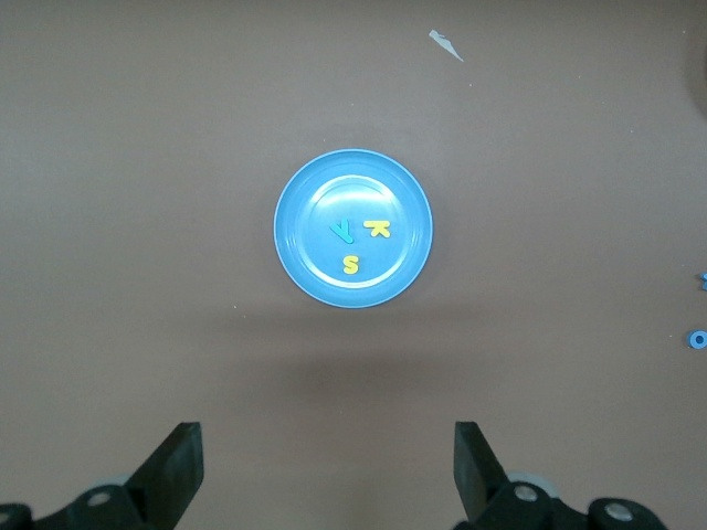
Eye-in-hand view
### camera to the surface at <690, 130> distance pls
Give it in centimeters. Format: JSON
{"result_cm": 54.0}

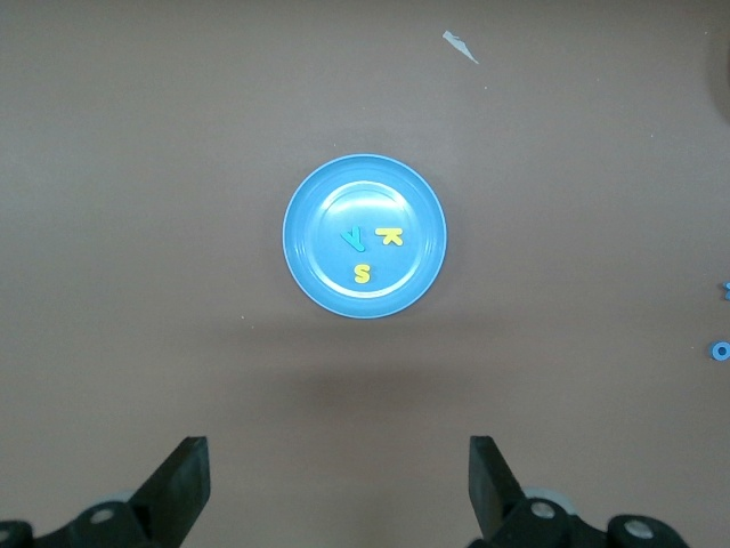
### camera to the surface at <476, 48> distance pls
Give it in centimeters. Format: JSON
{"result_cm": 53.1}

